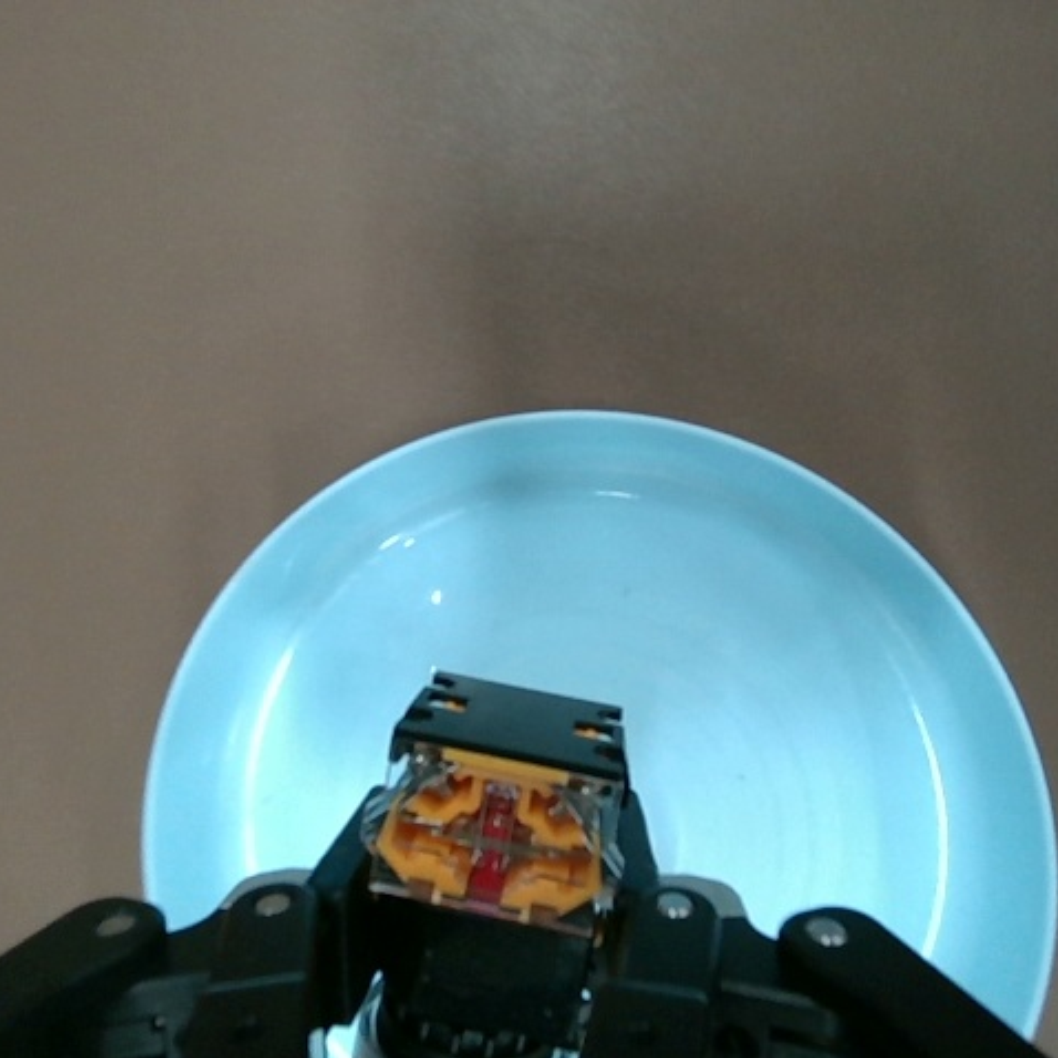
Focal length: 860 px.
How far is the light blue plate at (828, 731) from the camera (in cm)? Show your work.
Actual size ≈ 17.6 cm
Opposite edges: (192, 642), (1035, 750)
Size in the image = sqrt((1035 - 192)^2 + (750 - 642)^2) = 850 px
Depth = focal length * actual size / size in the image = 860 * 17.6 / 850 = 17.8 cm
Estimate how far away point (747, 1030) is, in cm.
10.6
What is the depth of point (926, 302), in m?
0.188
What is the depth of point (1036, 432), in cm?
18.6
